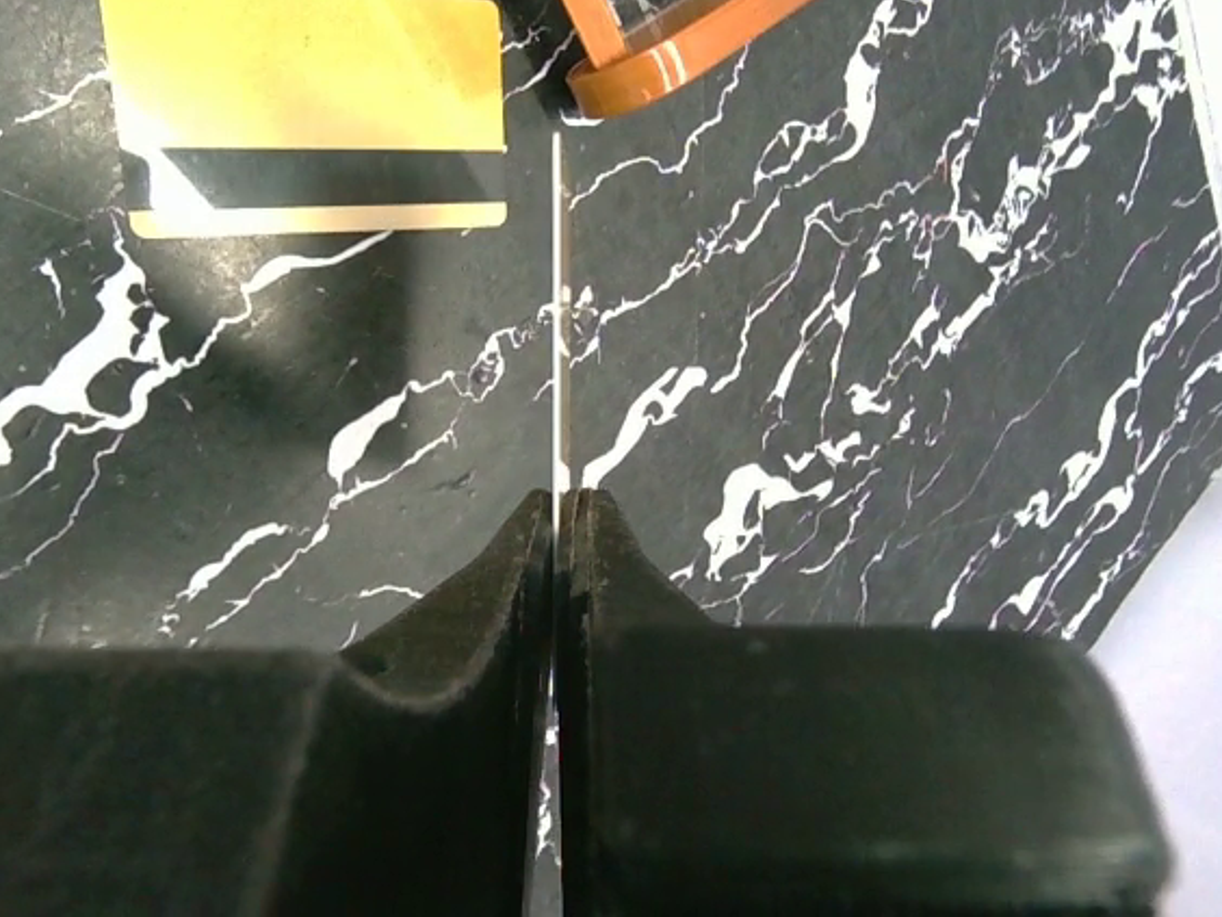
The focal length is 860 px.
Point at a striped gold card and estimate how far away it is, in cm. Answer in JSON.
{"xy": [287, 105], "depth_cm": 18.6}
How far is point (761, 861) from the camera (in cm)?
2.9
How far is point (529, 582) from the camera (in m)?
0.096
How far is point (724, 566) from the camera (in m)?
0.284
